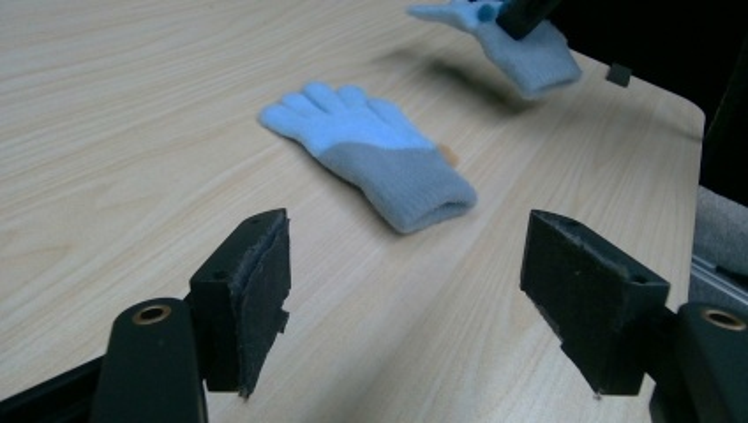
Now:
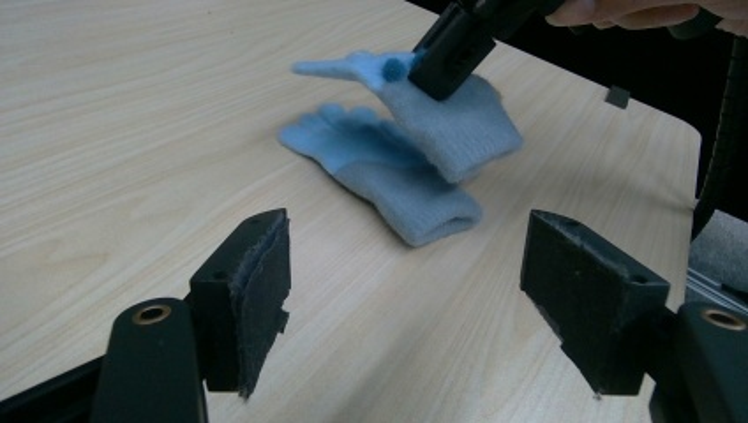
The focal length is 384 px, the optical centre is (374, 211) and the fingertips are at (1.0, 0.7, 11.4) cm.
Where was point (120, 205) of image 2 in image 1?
[85, 192]
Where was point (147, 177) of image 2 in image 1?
[115, 162]
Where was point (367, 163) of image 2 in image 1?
[355, 144]
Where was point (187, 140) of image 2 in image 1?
[160, 122]
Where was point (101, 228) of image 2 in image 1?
[63, 217]
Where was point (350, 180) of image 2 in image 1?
[335, 163]
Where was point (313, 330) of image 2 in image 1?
[294, 325]
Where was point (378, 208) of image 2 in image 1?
[365, 193]
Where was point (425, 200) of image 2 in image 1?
[416, 183]
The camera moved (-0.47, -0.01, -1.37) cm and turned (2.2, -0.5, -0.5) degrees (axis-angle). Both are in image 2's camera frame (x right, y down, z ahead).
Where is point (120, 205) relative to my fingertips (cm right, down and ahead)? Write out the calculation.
In image 1: (85, 192)
Lens distortion: small
Without the rotation = (85, 192) rotated by (-2.2, 0.5, 0.5) degrees = (91, 204)
Disparity in x = 91 - 120 = -29 px
Pixels from centre = 91 - 374 = -283 px
Depth = (focal length · move right - pixels from centre · move ahead) / disparity = (384 · (-0.47) - (-283) · (-1.37)) / (-29) = (-180.48 - 387.71) / (-29) = -568.19 / (-29) = 19.6 cm
Right of the camera = (x - centre x) · depth / focal length = (120 - 374) · 19.6 / 384 = -13.0 cm
Down from the camera = (y - centre y) · depth / focal length = (205 - 211) · 19.6 / 384 = -0.3 cm
Offset = (right, down, depth) - fingertips = (-13.0, -0.3, 19.6) - (1.0, 0.7, 11.4) = (-14.0, -1.0, 8.2) cm
Between the fingers? no
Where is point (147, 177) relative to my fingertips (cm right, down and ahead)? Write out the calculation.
In image 1: (115, 162)
Lens distortion: small
Without the rotation = (115, 162) rotated by (-2.2, 0.5, 0.5) degrees = (121, 175)
Disparity in x = 121 - 147 = -26 px
Pixels from centre = 121 - 374 = -253 px
Depth = (focal length · move right - pixels from centre · move ahead) / disparity = (384 · (-0.47) - (-253) · (-1.37)) / (-26) = (-180.48 - 346.61) / (-26) = -527.09 / (-26) = 20.3 cm
Right of the camera = (x - centre x) · depth / focal length = (147 - 374) · 20.3 / 384 = -12.0 cm
Down from the camera = (y - centre y) · depth / focal length = (177 - 211) · 20.3 / 384 = -1.8 cm
Offset = (right, down, depth) - fingertips = (-12.0, -1.8, 20.3) - (1.0, 0.7, 11.4) = (-13.0, -2.5, 8.9) cm
Between the fingers? no
